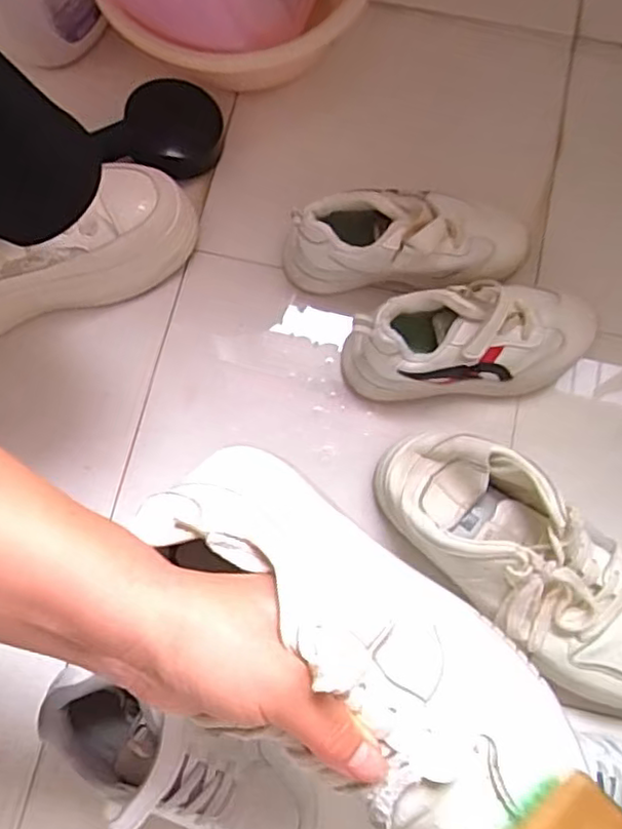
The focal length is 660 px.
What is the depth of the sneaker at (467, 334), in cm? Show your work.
Edges: (341, 349), (594, 337)
Actual size across the view ≈ 19.1 cm
Apparent size = √((594 − 341)² + (349 − 337)²) = 253 px
Depth = focal length × actual size / apparent size = 660 × 19.1 / 253 = 49.8 cm
